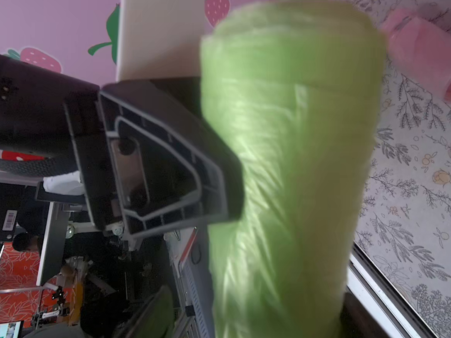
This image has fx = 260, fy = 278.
To be aimed dead at the pink roll, I should move in my camera view up.
Laterally, the pink roll lies away from the gripper tips by 20.8 cm right.
In the pointing direction, the distance still to close between the jaws and the pink roll is 26.0 cm.
